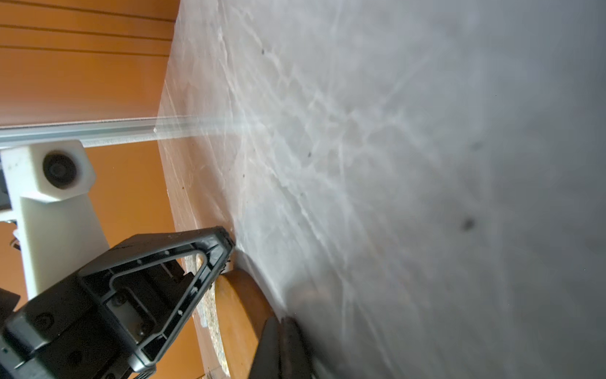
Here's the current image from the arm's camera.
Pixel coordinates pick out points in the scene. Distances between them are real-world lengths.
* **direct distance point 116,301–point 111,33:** 0.23 m
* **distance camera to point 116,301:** 0.13 m
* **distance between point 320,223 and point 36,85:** 0.42 m
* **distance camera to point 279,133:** 0.08 m
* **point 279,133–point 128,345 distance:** 0.14 m
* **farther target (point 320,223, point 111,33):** point 111,33
